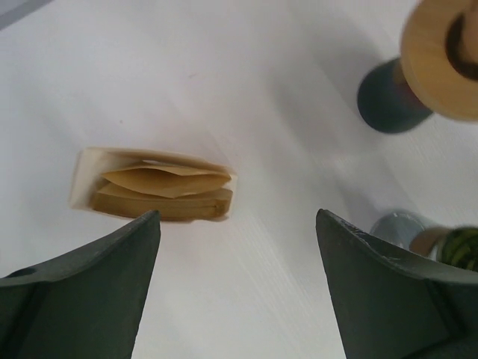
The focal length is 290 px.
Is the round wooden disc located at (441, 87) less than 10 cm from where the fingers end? No
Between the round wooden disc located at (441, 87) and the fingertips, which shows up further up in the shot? The round wooden disc located at (441, 87)
